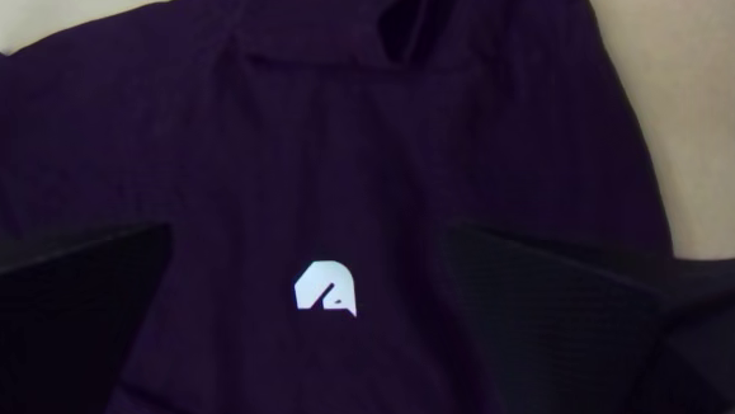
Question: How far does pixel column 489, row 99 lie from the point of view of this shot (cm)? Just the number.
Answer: 19.8

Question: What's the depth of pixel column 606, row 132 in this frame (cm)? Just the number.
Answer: 17.8

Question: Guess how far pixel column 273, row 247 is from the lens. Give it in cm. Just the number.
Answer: 23.4

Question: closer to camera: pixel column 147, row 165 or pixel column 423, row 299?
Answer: pixel column 423, row 299

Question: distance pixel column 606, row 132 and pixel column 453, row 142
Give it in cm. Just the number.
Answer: 7.5

